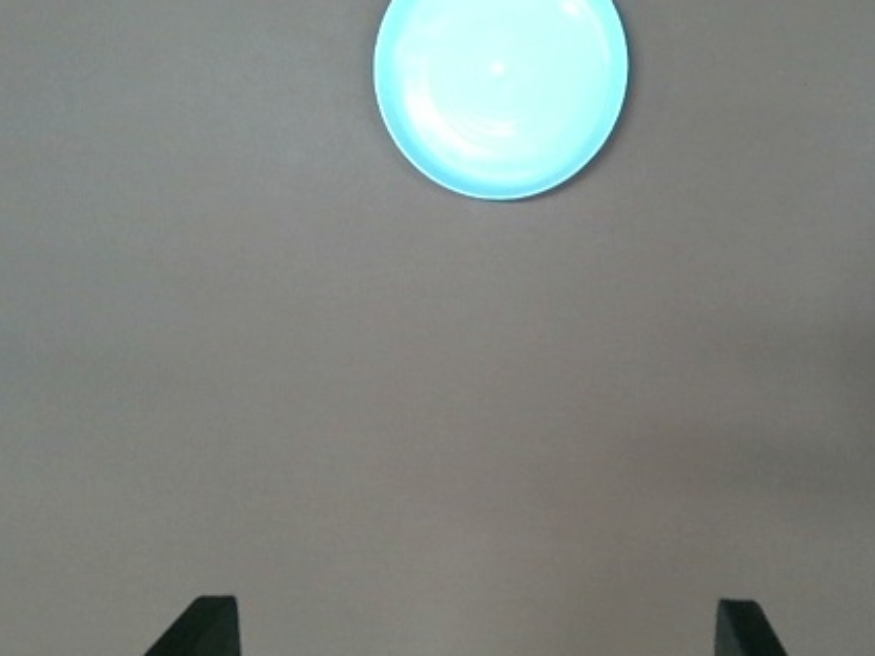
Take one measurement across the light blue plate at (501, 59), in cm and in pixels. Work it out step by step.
Real size ≈ 18.4 cm
Opposite edges: (376, 67), (628, 67)
Apparent size = 628 - 376 = 252 px
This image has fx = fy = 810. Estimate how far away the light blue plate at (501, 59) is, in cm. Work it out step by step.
Distance from the camera = focal length * real size / apparent size = 810 * 18.4 / 252 = 59.1 cm
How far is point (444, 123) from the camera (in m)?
0.602
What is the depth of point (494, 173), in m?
0.604
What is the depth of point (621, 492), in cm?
64.1
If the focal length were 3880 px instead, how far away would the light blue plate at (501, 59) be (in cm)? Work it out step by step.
Distance from the camera = focal length * real size / apparent size = 3880 * 18.4 / 252 = 283.3 cm
